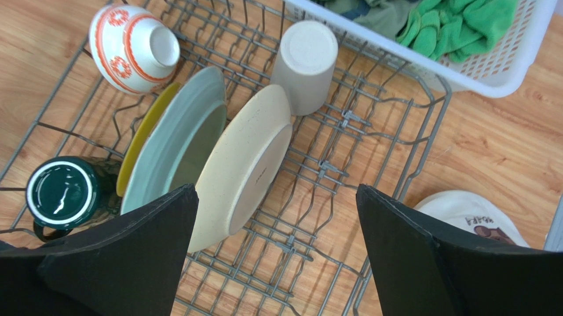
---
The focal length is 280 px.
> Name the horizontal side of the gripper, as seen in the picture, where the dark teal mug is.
left
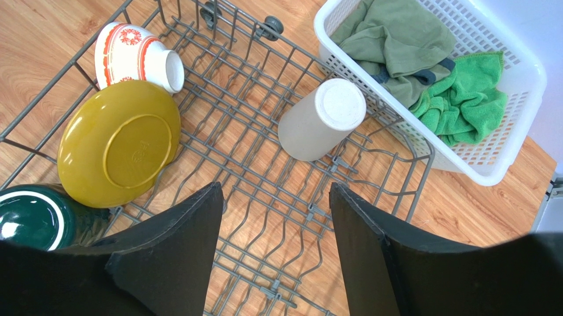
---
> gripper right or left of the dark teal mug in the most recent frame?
right
